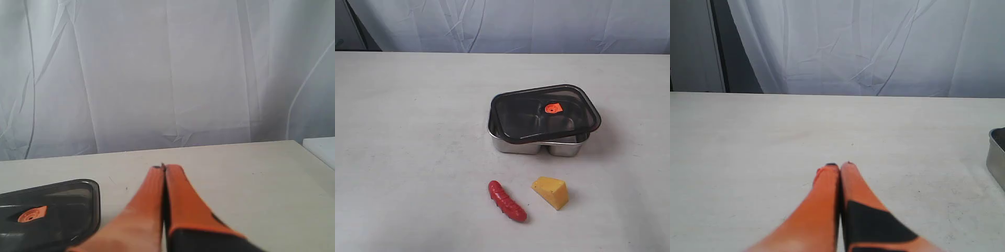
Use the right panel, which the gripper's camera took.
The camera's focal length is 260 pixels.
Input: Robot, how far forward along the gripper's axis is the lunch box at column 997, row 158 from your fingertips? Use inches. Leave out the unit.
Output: 10.1
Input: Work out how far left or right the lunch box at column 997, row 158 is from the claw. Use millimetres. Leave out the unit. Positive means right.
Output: 249
